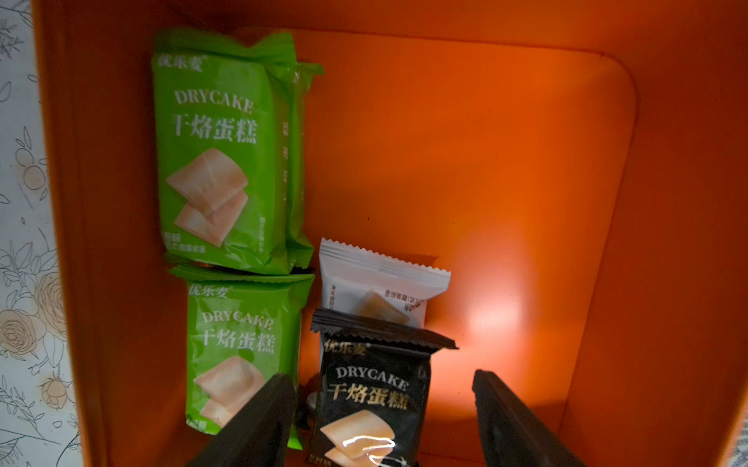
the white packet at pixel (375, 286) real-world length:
4.6 centimetres
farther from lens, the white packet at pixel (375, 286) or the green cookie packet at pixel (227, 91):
the white packet
